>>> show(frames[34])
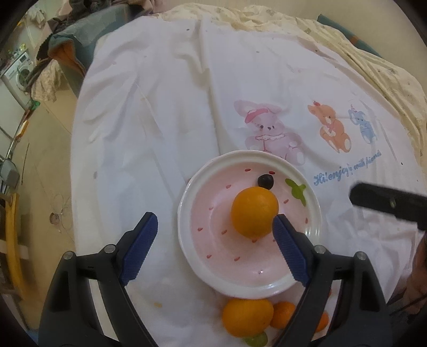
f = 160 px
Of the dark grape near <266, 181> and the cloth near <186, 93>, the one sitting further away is the cloth.
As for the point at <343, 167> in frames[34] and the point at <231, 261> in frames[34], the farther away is the point at <343, 167> in frames[34].
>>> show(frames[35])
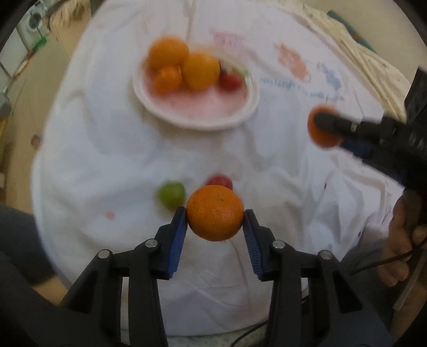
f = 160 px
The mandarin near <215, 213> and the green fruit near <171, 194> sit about 0.077 meters from each other.
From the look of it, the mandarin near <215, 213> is 0.104 meters from the camera.
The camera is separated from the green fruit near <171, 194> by 0.167 meters.
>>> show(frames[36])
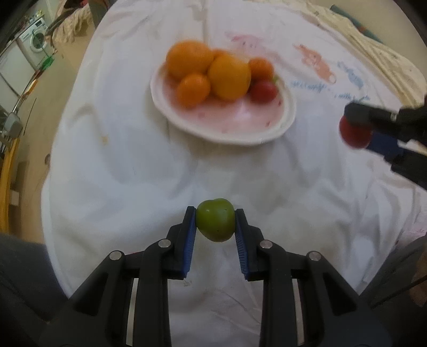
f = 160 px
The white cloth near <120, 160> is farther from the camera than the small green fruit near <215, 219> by 0.044 meters.
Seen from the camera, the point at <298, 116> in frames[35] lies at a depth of 0.266 meters.
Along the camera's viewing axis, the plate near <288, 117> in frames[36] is 0.189 meters out.
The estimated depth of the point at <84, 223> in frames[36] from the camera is 0.116 meters.
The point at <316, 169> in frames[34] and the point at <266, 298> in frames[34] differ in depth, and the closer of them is the point at <266, 298> in frames[34].
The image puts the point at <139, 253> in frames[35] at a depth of 0.067 meters.
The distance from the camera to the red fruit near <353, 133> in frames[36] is 0.085 meters.
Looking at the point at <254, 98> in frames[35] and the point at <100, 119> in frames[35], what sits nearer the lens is the point at <100, 119> in frames[35].
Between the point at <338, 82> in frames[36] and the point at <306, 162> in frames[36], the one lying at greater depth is the point at <338, 82> in frames[36].
